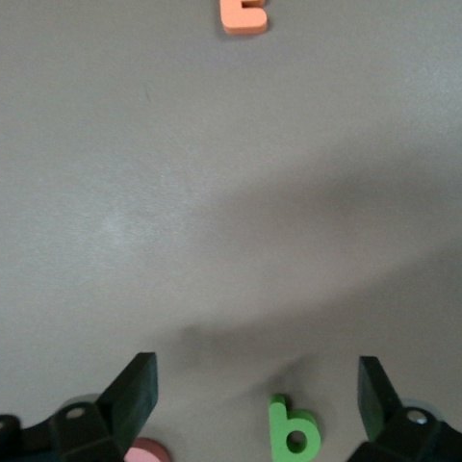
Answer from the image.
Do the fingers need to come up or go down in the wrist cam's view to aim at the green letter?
down

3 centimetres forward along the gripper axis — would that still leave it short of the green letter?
no

